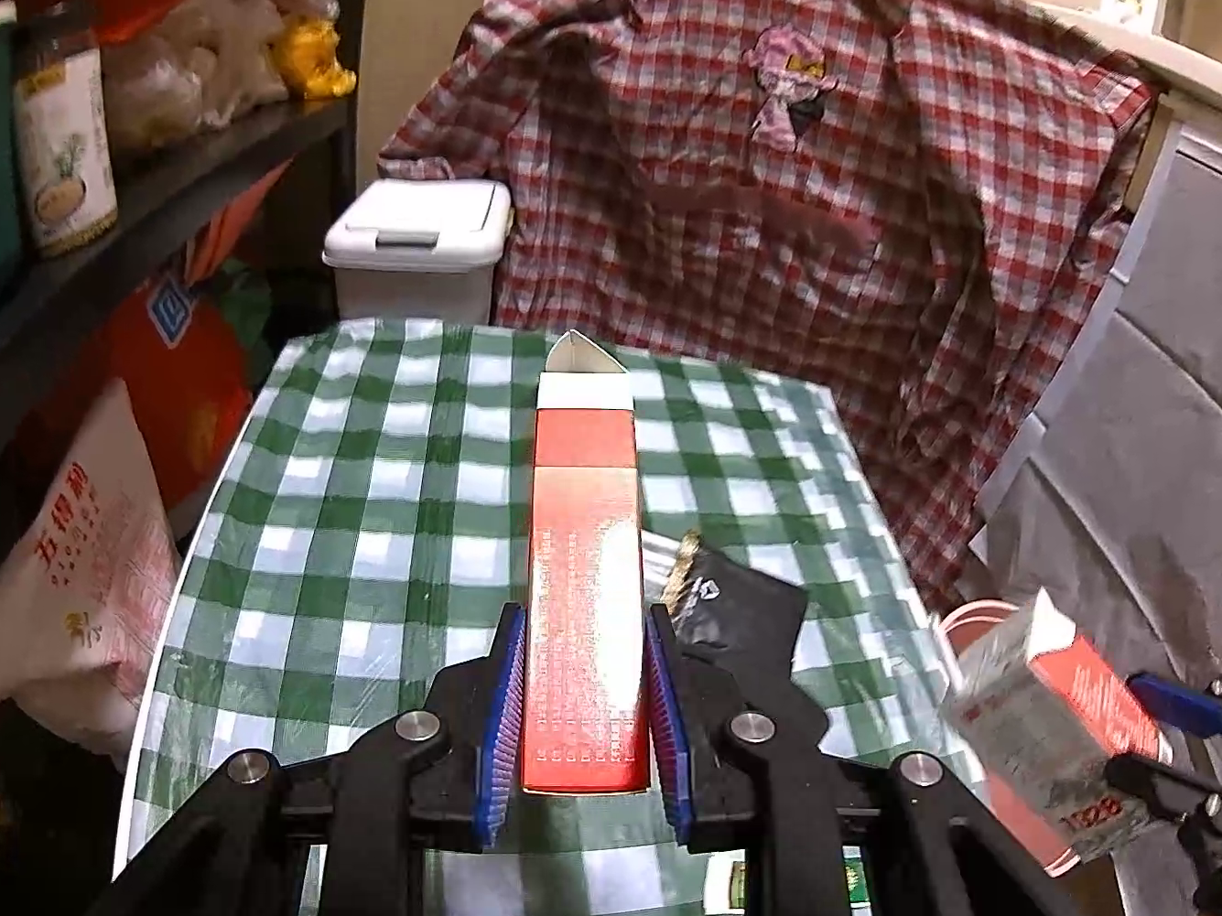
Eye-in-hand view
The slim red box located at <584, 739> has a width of 2.4 cm.
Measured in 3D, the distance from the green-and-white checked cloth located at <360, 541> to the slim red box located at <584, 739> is 23.6 cm.
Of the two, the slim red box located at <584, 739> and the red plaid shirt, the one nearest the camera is the slim red box.
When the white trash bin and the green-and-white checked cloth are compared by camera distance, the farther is the white trash bin.
